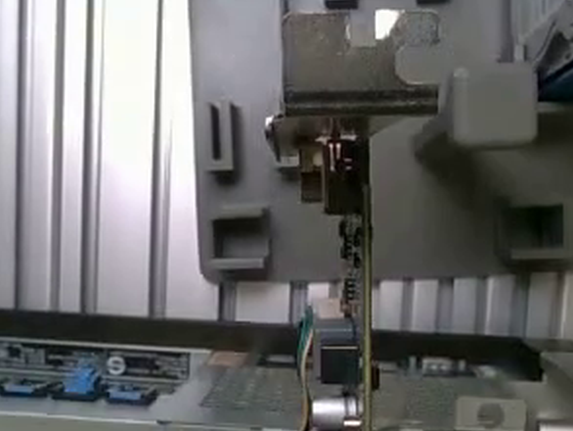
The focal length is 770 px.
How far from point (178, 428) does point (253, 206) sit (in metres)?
0.147

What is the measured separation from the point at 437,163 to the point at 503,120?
0.462 feet

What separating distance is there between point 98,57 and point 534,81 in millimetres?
250

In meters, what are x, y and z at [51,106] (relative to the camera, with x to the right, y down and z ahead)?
(-0.131, -0.060, 0.433)

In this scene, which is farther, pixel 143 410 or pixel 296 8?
pixel 296 8

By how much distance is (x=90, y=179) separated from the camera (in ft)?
1.413

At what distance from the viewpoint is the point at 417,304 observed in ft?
1.373

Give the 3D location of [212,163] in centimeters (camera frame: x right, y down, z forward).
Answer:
(-3.8, -2.6, 39.8)

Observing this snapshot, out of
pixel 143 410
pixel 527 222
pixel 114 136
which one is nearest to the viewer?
pixel 143 410

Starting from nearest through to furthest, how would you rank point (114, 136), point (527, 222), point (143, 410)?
point (143, 410) < point (527, 222) < point (114, 136)

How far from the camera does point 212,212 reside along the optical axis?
38.3 cm

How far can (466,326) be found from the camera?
0.417 meters

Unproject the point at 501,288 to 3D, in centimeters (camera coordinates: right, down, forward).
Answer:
(11.6, 4.0, 41.6)

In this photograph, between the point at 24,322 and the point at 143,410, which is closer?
the point at 143,410

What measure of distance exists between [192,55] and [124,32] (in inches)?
1.70

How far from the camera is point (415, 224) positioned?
1.359 feet

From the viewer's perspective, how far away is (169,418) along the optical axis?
260 mm

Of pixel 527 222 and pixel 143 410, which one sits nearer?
pixel 143 410

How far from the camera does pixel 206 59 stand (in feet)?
1.379

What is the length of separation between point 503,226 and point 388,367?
94mm

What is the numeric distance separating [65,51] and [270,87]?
4.62 inches

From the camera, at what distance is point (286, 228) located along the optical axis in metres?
0.418

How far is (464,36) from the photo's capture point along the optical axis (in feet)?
1.364
